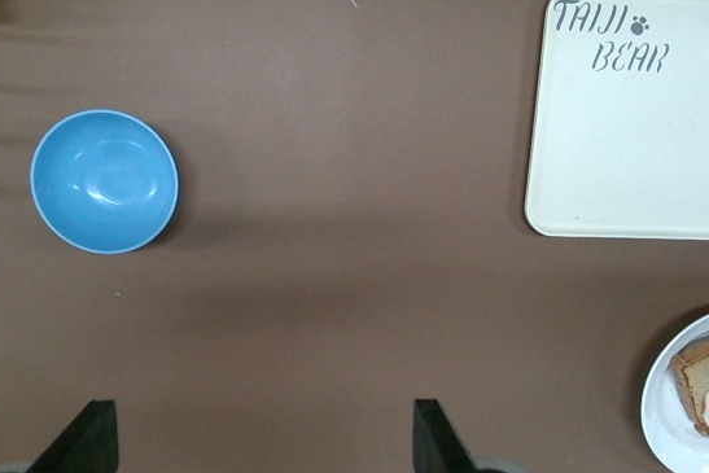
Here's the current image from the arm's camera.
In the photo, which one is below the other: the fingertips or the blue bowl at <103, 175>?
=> the fingertips
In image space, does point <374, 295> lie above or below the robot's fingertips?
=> above
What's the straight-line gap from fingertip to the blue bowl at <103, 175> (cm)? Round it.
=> 40 cm
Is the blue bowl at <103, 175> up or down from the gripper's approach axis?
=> up
